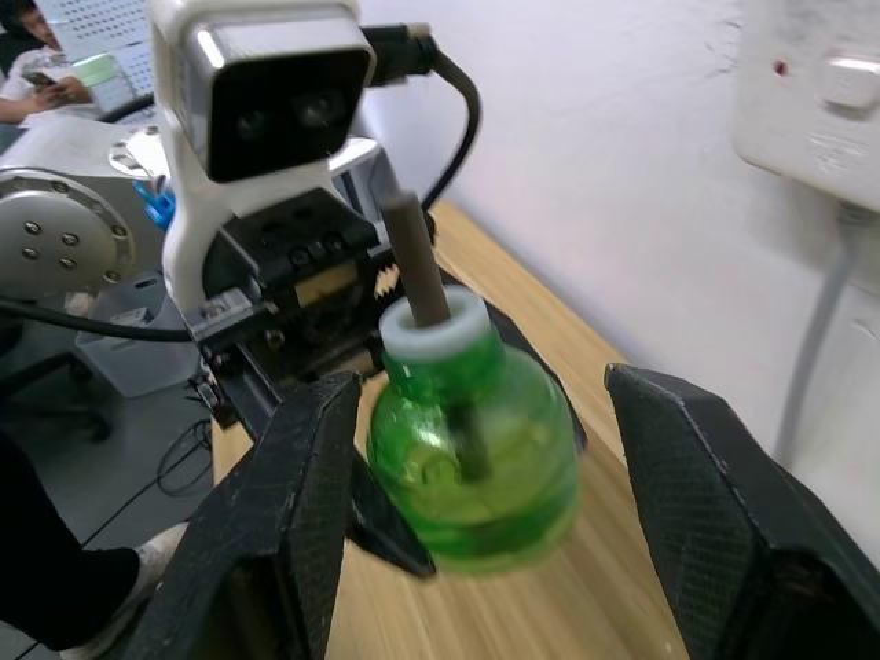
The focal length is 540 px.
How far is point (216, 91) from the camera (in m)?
0.112
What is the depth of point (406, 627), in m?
0.282
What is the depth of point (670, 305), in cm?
37.3
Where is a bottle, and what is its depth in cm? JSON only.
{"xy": [472, 453], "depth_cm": 11.0}
